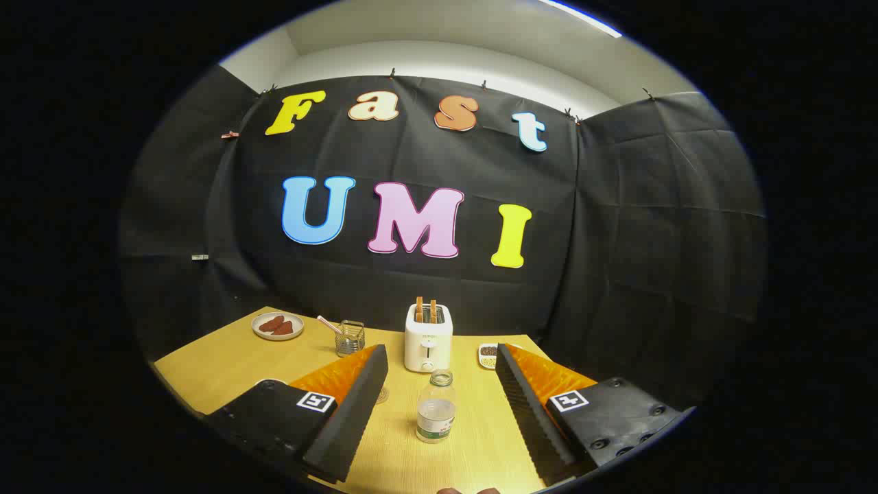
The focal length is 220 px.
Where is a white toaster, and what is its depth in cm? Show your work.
Pixel: (428, 336)
Opposite edges: (404, 334), (452, 337)
Apparent size = √((452 − 404)² + (337 − 334)²) = 48 px
True size ≈ 11.5 cm
Depth = focal length × true size / apparent size = 220 × 11.5 / 48 = 52.7 cm
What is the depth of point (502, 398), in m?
0.418
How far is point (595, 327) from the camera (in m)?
0.801
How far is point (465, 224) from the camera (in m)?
0.859
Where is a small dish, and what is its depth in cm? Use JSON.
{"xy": [488, 355], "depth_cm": 62.0}
